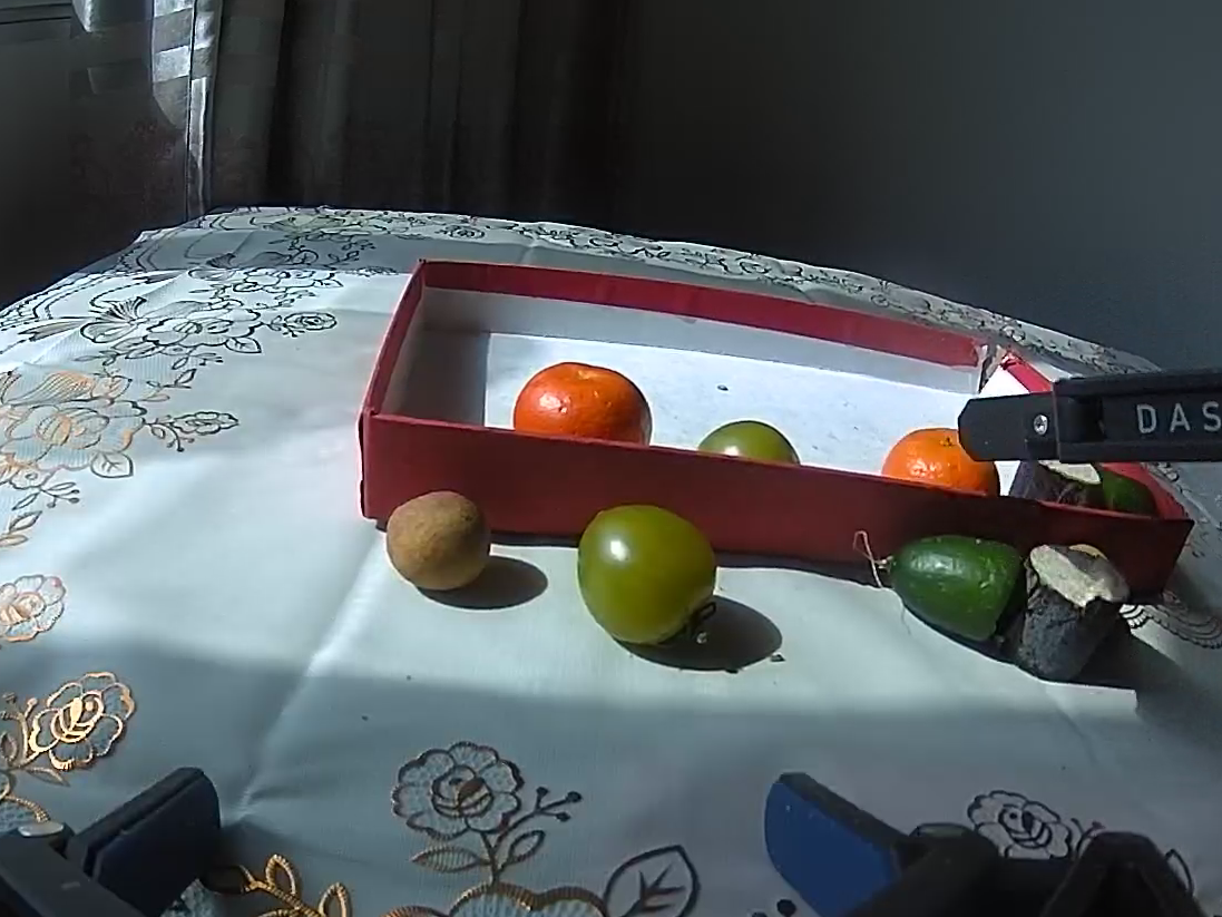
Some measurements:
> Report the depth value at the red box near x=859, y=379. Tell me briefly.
38.5 cm from the camera.
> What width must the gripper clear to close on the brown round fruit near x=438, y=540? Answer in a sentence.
I'd put it at 2.6 cm.
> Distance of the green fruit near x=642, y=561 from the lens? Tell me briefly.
19.3 cm.
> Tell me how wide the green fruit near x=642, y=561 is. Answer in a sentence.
That'd be about 3.3 cm.
